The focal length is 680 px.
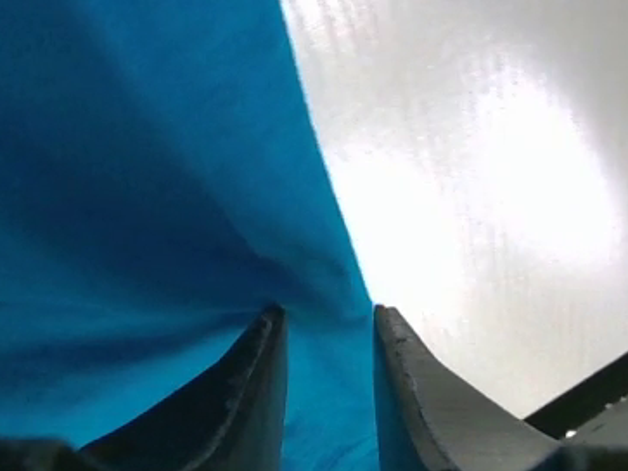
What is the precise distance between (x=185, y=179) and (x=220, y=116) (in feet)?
0.041

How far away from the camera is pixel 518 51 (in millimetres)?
144

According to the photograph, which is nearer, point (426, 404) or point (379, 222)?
point (426, 404)

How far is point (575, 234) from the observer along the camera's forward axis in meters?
0.197

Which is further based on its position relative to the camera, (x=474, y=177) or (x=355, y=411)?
(x=355, y=411)

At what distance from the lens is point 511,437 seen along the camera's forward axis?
7.6 centimetres

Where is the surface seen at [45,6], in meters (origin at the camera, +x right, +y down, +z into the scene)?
(-0.036, -0.031, 0.091)

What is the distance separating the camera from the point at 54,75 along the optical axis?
97 millimetres

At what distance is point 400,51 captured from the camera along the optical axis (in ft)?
0.432

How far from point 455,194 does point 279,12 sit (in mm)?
71

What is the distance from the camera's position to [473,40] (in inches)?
5.41

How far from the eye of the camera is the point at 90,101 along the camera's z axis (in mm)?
101

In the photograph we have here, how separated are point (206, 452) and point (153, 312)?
6.5 cm

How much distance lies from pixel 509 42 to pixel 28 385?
12.0 centimetres

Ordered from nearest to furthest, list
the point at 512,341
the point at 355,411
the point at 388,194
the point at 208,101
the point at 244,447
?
the point at 244,447 → the point at 208,101 → the point at 388,194 → the point at 355,411 → the point at 512,341

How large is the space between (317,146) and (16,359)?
0.069 meters

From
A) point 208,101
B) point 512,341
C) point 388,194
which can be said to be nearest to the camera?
point 208,101

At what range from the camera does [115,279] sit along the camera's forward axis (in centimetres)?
12.3

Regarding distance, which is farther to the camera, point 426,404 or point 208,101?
point 208,101

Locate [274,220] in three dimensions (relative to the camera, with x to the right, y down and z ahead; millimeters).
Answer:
(-8, -3, 130)

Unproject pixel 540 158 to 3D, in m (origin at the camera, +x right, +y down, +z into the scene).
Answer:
(0.058, -0.020, 0.169)

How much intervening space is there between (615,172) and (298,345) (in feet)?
0.335

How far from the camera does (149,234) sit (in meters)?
0.120
